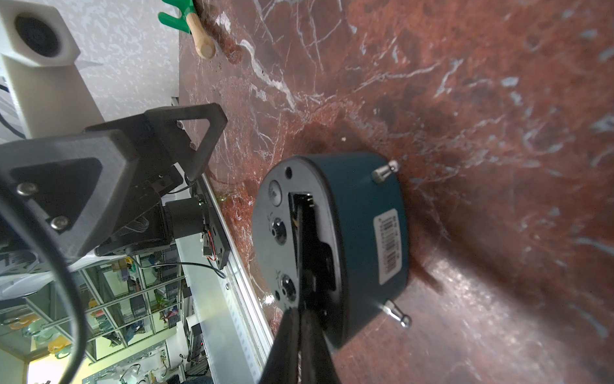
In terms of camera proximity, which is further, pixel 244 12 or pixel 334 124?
pixel 244 12

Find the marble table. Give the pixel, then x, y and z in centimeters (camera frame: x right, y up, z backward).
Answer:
(465, 98), at (6.4, 3.5, -9.1)

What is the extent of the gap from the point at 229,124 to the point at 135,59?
0.36 m

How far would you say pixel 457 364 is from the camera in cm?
10.8

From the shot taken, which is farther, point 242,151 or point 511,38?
point 242,151

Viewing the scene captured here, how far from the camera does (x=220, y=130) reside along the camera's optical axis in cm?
17.5

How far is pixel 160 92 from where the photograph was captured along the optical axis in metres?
0.52

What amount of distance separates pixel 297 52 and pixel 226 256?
0.30 metres

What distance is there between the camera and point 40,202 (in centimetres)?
11.1

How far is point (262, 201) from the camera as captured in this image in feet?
0.40

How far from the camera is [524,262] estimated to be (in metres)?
0.09

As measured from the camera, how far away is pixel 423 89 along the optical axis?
0.10m

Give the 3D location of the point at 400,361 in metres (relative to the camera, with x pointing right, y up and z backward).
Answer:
(0.055, -0.094, -0.132)

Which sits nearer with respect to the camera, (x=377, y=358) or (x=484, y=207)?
(x=484, y=207)

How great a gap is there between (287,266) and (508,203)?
0.09 m

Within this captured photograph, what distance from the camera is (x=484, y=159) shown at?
0.294 feet

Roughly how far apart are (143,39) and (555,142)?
61.8cm

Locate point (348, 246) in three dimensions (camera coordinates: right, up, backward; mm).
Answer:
(16, -20, -87)
